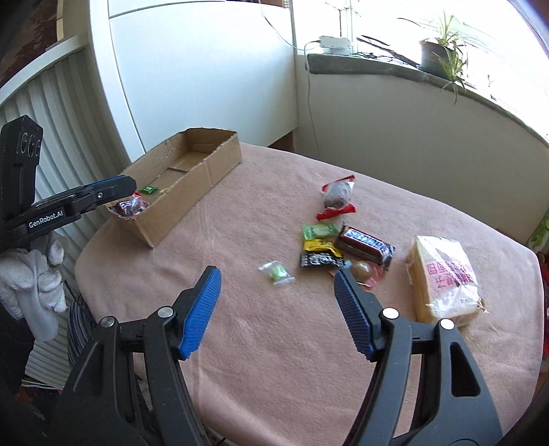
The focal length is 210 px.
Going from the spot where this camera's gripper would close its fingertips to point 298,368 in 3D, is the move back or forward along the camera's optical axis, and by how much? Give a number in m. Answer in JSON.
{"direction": "forward", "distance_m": 0.025}

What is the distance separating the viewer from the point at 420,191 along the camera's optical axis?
640 mm

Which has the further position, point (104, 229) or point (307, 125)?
point (307, 125)

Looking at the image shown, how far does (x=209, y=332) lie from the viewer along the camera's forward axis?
0.604ft

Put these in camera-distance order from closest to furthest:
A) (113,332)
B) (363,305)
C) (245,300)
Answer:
(113,332) → (363,305) → (245,300)

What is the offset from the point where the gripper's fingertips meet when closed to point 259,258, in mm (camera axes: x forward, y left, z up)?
(121, 21, -13)

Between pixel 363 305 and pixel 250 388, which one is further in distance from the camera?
pixel 250 388

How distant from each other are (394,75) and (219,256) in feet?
2.263

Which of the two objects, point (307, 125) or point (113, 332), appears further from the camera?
point (307, 125)

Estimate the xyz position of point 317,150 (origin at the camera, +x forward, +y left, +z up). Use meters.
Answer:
(0.820, -0.168, 0.268)

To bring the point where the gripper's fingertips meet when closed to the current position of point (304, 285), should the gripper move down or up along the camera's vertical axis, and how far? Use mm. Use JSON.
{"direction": "down", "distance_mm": 38}

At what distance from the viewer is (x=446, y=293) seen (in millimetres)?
145

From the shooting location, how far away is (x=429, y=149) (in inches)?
21.12

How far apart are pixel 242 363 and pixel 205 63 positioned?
0.572 m

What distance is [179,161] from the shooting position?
1.420 feet

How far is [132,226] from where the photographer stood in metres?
0.235

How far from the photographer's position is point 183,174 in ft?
1.304

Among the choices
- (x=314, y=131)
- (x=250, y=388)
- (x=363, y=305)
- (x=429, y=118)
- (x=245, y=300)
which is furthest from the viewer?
(x=314, y=131)

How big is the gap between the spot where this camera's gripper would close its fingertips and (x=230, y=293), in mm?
111

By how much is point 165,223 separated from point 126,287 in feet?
0.364

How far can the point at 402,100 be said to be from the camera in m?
0.505

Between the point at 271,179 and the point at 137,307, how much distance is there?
0.934ft

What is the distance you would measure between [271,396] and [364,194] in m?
0.299

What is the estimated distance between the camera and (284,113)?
0.728m

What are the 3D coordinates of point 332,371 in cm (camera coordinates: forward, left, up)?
(14.9, -5.0, -14.0)

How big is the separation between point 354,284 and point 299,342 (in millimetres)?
118

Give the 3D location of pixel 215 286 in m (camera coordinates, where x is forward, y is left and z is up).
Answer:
(0.105, 0.032, -0.037)
